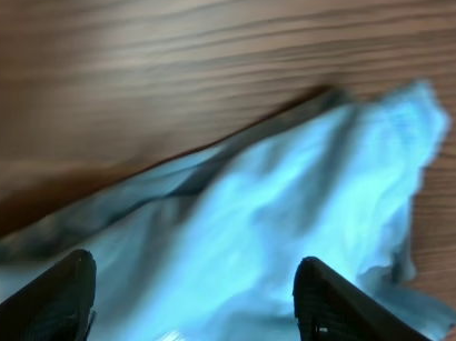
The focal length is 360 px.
Question: How far from the tips of my gripper is the blue fabric at 198,233, in cm? Roughly is fine.
Answer: approx. 9 centimetres

